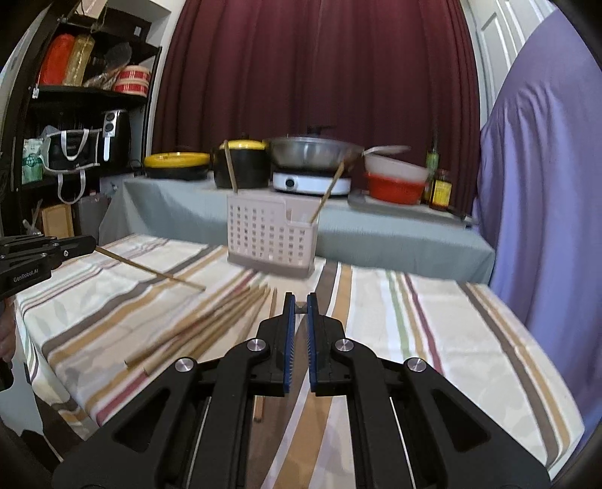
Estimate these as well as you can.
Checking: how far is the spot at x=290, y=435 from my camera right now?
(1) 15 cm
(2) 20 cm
1
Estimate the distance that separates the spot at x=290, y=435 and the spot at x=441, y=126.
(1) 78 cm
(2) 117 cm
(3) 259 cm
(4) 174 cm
2
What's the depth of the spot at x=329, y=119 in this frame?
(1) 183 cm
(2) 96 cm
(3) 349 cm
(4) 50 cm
2
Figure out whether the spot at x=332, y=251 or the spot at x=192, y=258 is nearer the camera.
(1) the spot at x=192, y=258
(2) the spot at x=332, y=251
1
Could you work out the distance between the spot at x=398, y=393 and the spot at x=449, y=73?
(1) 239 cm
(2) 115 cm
2
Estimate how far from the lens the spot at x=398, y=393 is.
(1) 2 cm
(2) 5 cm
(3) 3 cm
2
